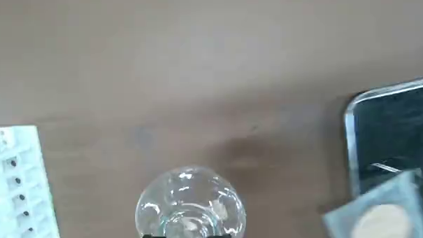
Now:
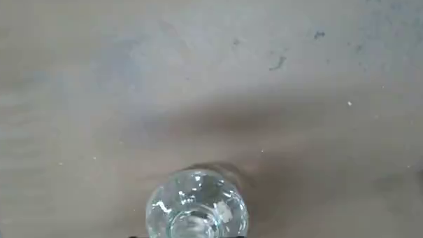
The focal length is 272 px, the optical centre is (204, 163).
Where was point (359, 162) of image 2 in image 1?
[282, 199]
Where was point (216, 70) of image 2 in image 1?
[196, 144]
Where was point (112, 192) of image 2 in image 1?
[133, 210]
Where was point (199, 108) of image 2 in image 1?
[186, 165]
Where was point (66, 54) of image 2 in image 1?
[108, 130]
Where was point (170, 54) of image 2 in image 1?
[169, 134]
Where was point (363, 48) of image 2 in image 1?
[281, 136]
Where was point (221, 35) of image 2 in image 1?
[198, 125]
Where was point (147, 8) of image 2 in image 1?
[156, 108]
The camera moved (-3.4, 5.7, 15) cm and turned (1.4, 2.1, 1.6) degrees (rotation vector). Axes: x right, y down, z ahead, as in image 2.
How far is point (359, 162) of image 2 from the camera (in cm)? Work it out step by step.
In image 1: (282, 199)
Lens distortion: small
Without the rotation = (282, 199) rotated by (-1.4, -2.1, -1.6) degrees = (273, 203)
Shift in x = 273 - 359 = -86 px
Pixels from centre = 273 - 204 = 69 px
Depth = (focal length * move right - pixels from centre * move ahead) / shift = (272 * (-3.4) - 69 * 15) / (-86) = (-924.8 - 1035) / (-86) = -1959.8 / (-86) = 22.8 cm
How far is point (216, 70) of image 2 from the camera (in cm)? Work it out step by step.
In image 1: (196, 144)
Lens distortion: small
Without the rotation = (196, 144) rotated by (-1.4, -2.1, -1.6) degrees = (186, 151)
Shift in y = 151 - 70 = 81 px
Pixels from centre = 151 - 163 = -12 px
Depth = (focal length * move down - pixels from centre * move ahead) / shift = (272 * 5.7 - (-12) * 15) / 81 = (1550.4 - (-180)) / 81 = 1730.4 / 81 = 21.4 cm
